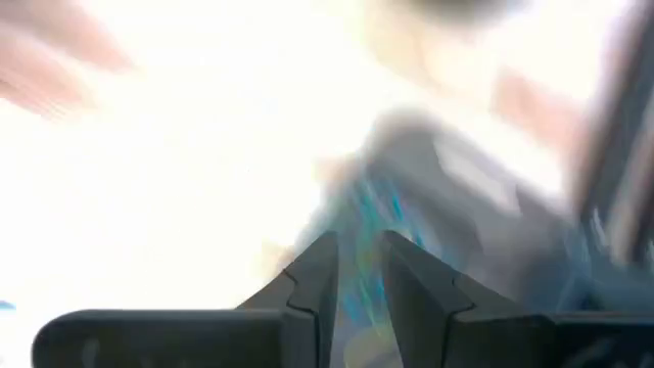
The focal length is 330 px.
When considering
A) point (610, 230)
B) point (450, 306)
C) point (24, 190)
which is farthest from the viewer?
point (610, 230)

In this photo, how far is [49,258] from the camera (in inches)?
8.60

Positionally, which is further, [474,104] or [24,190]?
[474,104]

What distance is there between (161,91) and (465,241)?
25.7 centimetres

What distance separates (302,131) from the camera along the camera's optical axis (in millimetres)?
252

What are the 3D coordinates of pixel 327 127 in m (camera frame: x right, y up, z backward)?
(-0.002, 0.045, -0.255)

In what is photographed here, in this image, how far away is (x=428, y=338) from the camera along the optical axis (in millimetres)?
68

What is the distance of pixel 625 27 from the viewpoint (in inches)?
12.00

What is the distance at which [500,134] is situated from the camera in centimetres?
27.5

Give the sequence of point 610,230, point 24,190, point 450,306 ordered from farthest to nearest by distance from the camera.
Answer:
point 610,230 > point 24,190 > point 450,306

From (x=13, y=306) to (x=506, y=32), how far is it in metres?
0.42

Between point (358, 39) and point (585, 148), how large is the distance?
0.22m

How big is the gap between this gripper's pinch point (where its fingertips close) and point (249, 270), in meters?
0.15

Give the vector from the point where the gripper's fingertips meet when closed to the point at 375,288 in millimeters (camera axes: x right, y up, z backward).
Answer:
(24, -58, -138)

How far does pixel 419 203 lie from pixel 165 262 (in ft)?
0.63

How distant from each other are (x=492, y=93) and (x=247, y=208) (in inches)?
8.70

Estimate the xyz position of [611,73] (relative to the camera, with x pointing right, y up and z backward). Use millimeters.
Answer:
(256, 103, -298)

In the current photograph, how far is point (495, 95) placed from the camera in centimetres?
27.9

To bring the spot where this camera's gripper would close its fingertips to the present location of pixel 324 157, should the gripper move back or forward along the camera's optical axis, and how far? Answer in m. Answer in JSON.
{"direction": "forward", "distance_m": 0.143}

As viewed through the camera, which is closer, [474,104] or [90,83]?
[90,83]

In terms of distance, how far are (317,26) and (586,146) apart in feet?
0.83

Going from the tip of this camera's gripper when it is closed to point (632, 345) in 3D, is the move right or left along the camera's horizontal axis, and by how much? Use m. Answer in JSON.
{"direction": "right", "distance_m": 0.023}

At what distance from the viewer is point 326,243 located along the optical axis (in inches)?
3.71

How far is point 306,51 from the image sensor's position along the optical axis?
25.9cm

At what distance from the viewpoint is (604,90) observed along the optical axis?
0.29 meters

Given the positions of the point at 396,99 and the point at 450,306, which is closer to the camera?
the point at 450,306

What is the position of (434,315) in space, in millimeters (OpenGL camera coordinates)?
(21, -25, -65)
